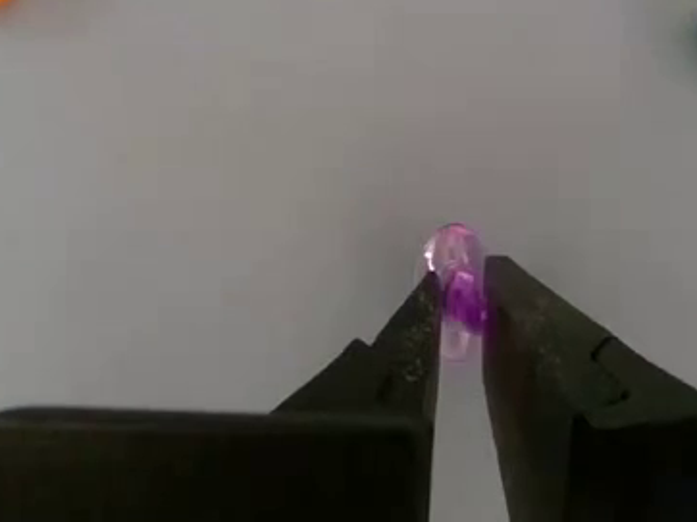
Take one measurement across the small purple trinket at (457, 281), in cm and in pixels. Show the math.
Physical size ≈ 2.3 cm
Opposite edges: (447, 226), (471, 347)
Size in the image = sqrt((471 - 447)^2 + (347 - 226)^2) = 123 px
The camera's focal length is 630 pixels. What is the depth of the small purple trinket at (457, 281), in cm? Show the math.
Distance from the camera = focal length * physical size / size in the image = 630 * 2.3 / 123 = 11.8 cm
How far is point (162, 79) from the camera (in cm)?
12.4
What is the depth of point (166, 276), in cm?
12.2
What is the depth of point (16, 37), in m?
0.124
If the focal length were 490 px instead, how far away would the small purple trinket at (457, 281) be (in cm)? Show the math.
Distance from the camera = focal length * physical size / size in the image = 490 * 2.3 / 123 = 9.2 cm
